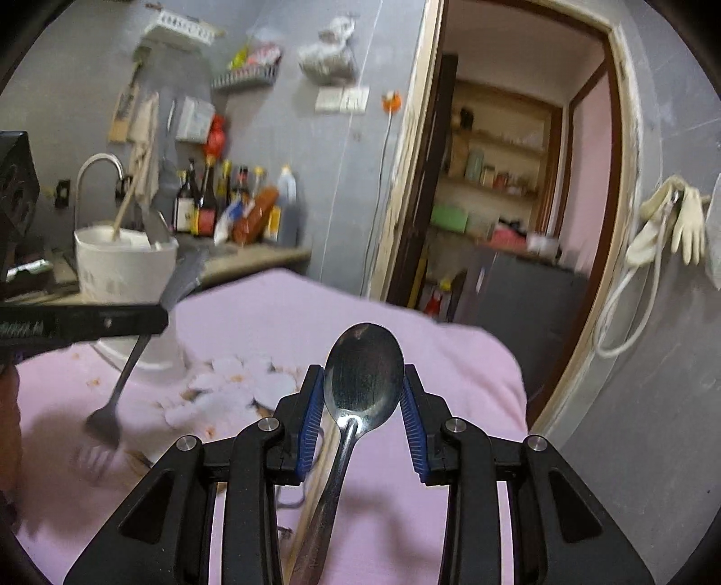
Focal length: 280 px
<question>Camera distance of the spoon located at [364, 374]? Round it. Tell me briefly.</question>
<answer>0.11 m or so.</answer>
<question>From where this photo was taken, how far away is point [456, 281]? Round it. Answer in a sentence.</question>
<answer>It's roughly 1.69 m from the lens.</answer>
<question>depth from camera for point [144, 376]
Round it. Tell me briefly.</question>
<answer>0.19 m or so.</answer>
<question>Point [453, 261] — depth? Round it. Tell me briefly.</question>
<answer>Close to 1.97 m.</answer>
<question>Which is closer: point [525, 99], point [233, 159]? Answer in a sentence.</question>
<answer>Point [233, 159] is nearer the lens.</answer>
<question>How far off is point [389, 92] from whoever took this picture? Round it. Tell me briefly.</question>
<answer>Around 0.65 m.</answer>
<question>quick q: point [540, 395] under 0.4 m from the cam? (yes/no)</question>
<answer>No.</answer>
